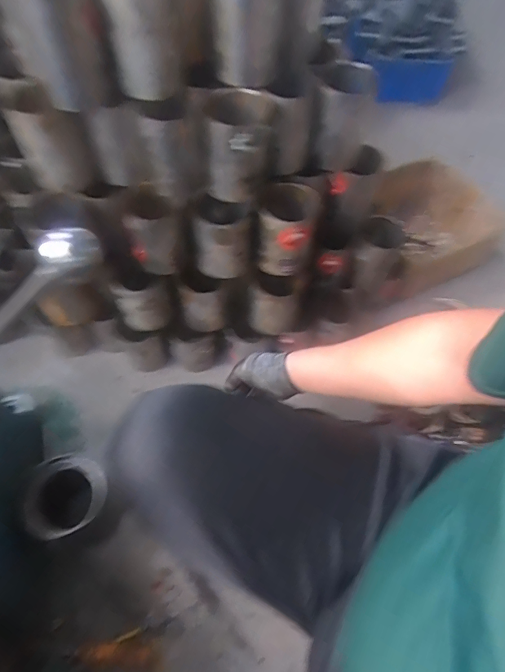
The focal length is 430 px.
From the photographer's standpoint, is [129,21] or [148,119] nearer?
[129,21]

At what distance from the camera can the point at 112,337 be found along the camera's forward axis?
2.895 ft

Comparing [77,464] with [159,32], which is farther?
[77,464]

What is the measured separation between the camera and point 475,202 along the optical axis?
107.1 cm

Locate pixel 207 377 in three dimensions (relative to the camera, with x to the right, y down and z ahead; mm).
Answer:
(-101, 93, 953)

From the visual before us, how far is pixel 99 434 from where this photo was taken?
83.9 cm

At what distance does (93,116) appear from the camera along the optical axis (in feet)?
2.030

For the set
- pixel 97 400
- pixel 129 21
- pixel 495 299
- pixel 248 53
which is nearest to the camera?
pixel 129 21

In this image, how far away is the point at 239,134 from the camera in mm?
582

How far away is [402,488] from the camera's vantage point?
0.414m

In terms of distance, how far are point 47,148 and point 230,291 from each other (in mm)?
394

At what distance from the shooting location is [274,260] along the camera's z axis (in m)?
0.752

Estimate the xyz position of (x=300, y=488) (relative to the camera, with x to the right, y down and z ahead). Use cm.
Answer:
(4.6, 14.4, 40.3)

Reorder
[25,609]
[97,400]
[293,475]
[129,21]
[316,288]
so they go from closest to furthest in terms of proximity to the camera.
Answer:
[293,475] < [129,21] < [25,609] < [316,288] < [97,400]

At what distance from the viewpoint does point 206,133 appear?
23.35 inches

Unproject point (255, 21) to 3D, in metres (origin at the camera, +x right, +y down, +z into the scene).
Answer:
(0.003, -0.412, 0.557)

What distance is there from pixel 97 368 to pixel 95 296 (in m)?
0.193

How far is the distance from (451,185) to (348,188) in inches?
17.69

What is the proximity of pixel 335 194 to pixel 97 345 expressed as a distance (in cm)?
58.6

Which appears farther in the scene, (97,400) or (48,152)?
(97,400)

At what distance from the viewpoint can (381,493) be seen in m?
0.414

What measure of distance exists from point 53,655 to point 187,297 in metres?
0.594

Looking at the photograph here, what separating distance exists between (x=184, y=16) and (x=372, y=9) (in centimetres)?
116.7
